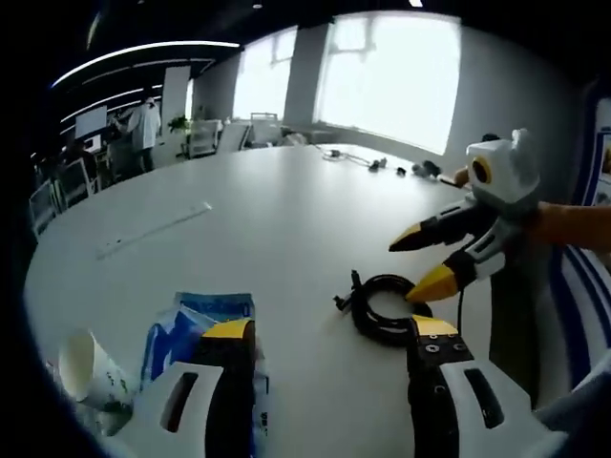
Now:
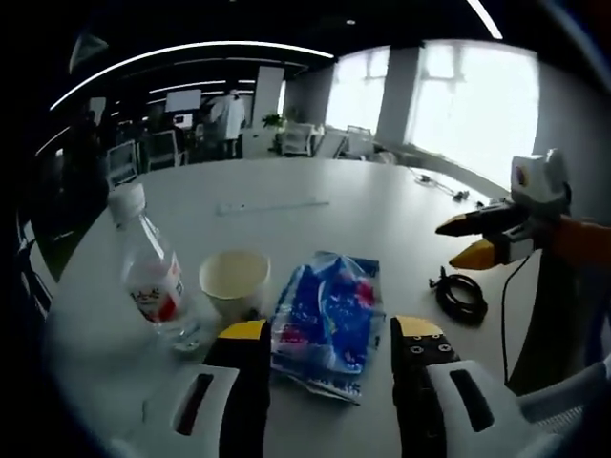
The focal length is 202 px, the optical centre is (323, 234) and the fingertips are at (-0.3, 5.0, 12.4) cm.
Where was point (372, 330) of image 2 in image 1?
[257, 403]
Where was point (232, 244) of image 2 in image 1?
[107, 297]
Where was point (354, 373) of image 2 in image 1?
out of view
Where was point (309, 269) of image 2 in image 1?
[161, 329]
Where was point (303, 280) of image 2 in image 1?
[156, 345]
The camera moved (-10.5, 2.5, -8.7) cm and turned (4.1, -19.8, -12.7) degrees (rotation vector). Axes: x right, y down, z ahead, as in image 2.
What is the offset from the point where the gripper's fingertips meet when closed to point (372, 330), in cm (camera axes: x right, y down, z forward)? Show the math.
In image 1: (257, 403)
Lens distortion: too large to triangulate
Depth ≈ 21.6 cm
Right of the camera ≈ 5.9 cm
Down from the camera ≈ 11.5 cm
From the fingertips = (right, down, depth) - fingertips = (5.9, 11.5, 21.6) - (-0.3, 5.0, 12.4) = (6.2, 6.5, 9.2) cm
Between the fingers? no
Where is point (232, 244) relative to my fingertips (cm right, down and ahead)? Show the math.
In image 1: (107, 297)
Lens distortion: too large to triangulate
Depth ≈ 33.5 cm
Right of the camera ≈ -16.3 cm
Down from the camera ≈ 1.9 cm
From the fingertips = (right, down, depth) - fingertips = (-16.3, 1.9, 33.5) - (-0.3, 5.0, 12.4) = (-16.0, -3.1, 21.1) cm
Between the fingers? no
